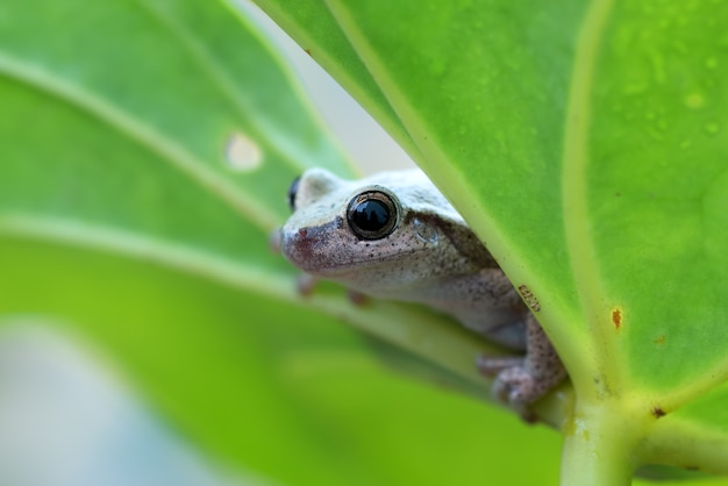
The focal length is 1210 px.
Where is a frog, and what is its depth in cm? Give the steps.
Pixel: (418, 267)
Endpoints: (297, 179), (564, 372)
Apparent size = √((564 − 297)² + (372 − 179)²) = 329 px
Real size ≈ 2.7 cm
Distance from the camera = focal length × real size ÷ apparent size = 1210 × 2.7 ÷ 329 = 9.9 cm
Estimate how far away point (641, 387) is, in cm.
7.7
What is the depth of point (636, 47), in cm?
7.0
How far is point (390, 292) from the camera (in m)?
0.10
